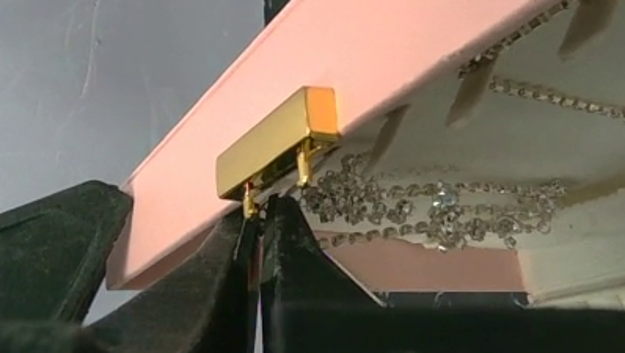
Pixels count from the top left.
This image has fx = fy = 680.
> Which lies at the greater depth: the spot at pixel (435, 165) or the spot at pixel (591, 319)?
The spot at pixel (435, 165).
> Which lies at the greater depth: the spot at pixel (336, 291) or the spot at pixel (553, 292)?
The spot at pixel (553, 292).
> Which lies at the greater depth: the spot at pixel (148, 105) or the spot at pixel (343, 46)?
The spot at pixel (148, 105).
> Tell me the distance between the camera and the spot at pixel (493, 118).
About 13.5 cm.
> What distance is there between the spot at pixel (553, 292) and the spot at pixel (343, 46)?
About 21.1 cm.
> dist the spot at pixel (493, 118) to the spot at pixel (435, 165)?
About 2.5 cm.
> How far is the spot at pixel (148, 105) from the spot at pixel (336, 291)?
About 52.4 cm.
